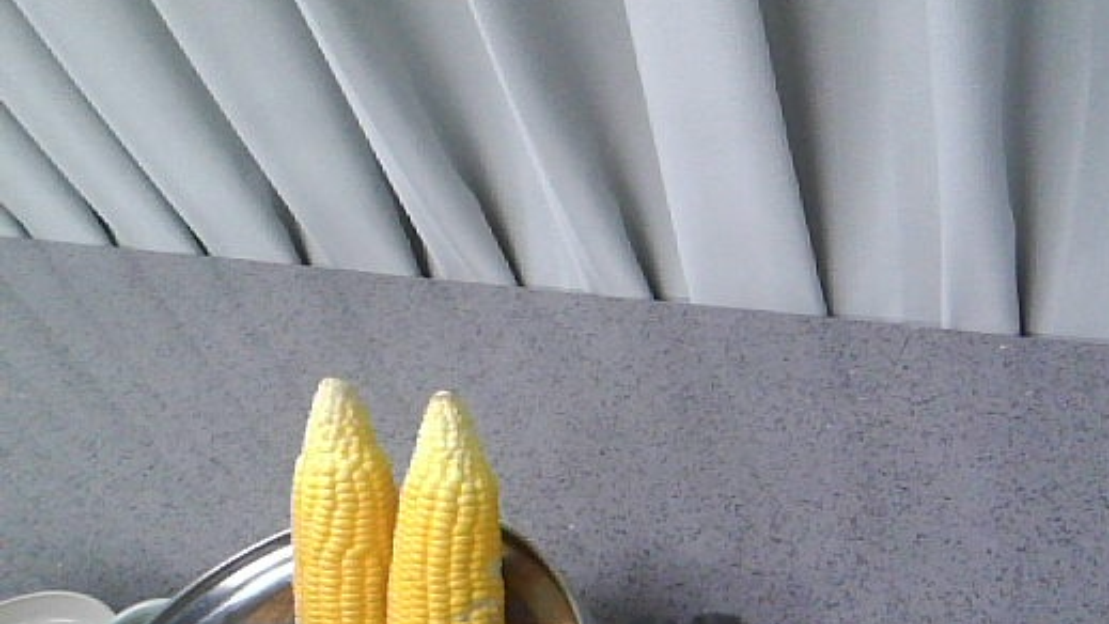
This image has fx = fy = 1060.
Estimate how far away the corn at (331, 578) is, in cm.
44.9
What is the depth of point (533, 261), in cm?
79.6
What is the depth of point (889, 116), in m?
0.58
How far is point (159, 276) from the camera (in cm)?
95.0
